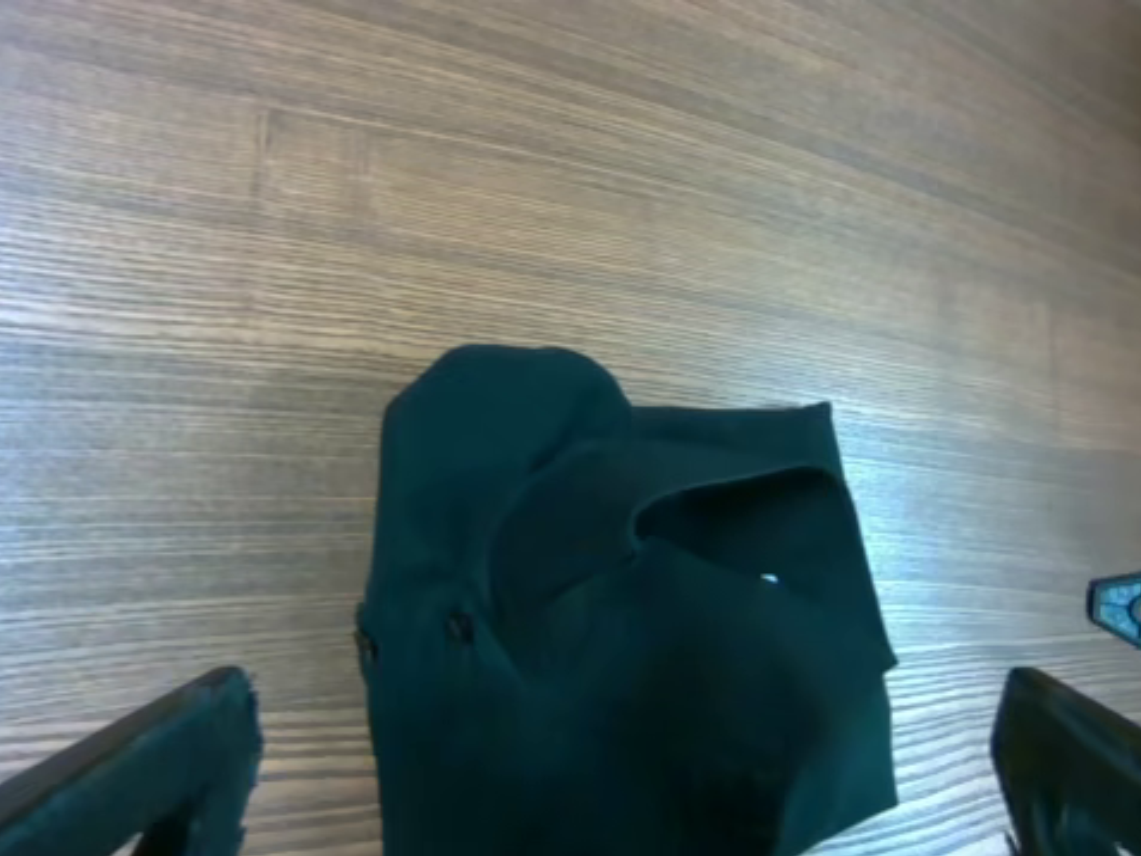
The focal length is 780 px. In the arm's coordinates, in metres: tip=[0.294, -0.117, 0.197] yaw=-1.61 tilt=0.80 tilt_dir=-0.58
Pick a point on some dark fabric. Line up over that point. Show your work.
Dark fabric: at (627, 656)
Spot straight below the gripper: (352, 629)
Gap right in the picture ≈ 0.105 m
Gap up in the picture ≈ -0.011 m
Picture right, in the arm's axes = (cos(yaw), sin(yaw)) = (cos(-1.61), sin(-1.61)) = (-0.039, -0.999)
Picture up, in the arm's axes = (-sin(yaw), cos(yaw)) = (0.999, -0.039)
Move = gap right × picture right + gap up × picture up = 0.105 × (-0.039, -0.999) + (-0.011) × (0.999, -0.039) = (-0.015, -0.104) m
Target = tip + move = (0.294, -0.117) + (-0.015, -0.104) = (0.279, -0.221) m
Length of the move = √((-0.015)² + (-0.104)²) = 0.105 m
Lined up to begin with (within 0.02 m)? 0.105 ≥ 0.02, so no
